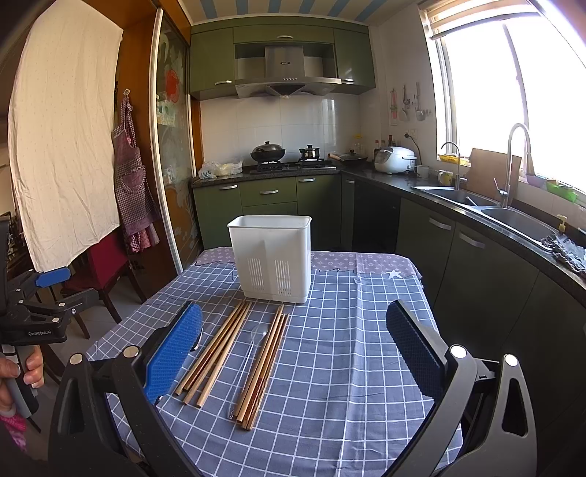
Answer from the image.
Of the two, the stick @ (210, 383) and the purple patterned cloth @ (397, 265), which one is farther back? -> The purple patterned cloth is the more distant one.
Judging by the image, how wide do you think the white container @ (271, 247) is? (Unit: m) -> About 0.140m, judging by the image.
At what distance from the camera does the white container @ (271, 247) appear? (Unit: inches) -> Approximately 15.1in.
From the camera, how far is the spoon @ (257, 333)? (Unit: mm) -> Its depth is about 357mm.
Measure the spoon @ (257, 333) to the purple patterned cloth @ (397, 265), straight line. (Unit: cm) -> It comes to 37.8cm.
